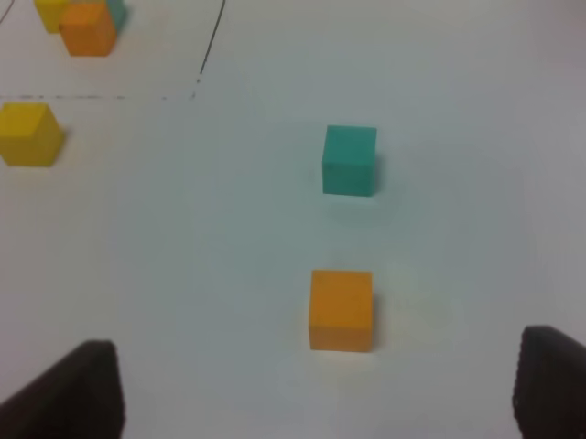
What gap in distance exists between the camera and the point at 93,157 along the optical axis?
492mm

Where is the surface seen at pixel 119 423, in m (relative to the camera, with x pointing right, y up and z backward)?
(-0.037, -0.043, -0.118)

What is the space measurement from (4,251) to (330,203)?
0.26 metres

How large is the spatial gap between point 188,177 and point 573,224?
12.23 inches

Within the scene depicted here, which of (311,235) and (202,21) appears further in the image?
(202,21)

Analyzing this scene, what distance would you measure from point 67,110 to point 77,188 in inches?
4.06

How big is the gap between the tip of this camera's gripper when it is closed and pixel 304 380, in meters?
0.26

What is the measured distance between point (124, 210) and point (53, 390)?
14.82 inches

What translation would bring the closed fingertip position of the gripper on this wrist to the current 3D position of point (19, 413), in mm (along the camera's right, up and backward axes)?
(-45, 0, 33)

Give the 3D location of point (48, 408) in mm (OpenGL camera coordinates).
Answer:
(-39, -30, -90)

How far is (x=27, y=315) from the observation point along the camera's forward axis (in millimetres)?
399

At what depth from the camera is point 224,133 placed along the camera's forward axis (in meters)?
0.51

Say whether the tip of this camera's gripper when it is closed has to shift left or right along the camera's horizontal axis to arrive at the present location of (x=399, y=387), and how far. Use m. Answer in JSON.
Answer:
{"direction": "right", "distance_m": 0.064}

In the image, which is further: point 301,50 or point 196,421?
point 301,50

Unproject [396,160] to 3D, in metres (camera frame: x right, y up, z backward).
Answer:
(0.087, 0.051, -0.479)

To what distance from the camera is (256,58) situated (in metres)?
0.57

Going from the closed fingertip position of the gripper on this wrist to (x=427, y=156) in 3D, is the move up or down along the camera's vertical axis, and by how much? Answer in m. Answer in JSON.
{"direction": "up", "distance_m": 0.084}

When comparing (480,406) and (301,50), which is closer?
(480,406)

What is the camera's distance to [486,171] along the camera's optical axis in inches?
18.38

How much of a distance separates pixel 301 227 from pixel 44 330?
0.20 metres

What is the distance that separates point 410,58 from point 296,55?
11.6cm

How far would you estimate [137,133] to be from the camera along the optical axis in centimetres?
51.1

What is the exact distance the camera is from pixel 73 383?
3.84 inches

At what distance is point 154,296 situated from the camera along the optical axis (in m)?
0.41

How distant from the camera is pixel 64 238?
1.441ft
